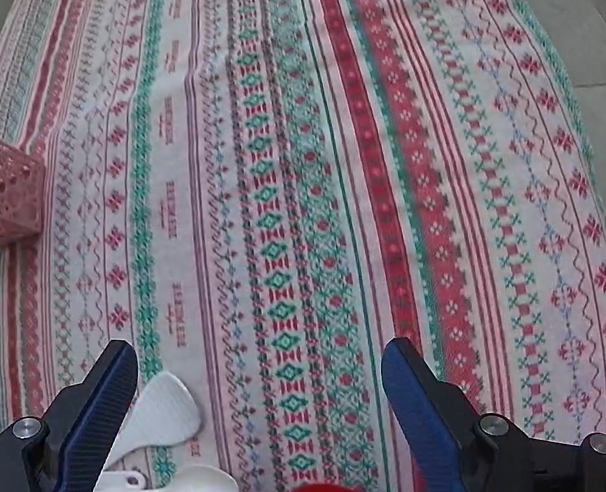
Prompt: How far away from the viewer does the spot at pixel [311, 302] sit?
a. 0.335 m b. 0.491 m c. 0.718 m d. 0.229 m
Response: d

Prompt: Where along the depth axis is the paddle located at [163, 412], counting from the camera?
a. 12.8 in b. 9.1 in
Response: b

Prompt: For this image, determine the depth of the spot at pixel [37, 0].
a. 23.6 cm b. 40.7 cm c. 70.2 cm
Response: b

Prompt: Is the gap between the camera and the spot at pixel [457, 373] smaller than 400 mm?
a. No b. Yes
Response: b

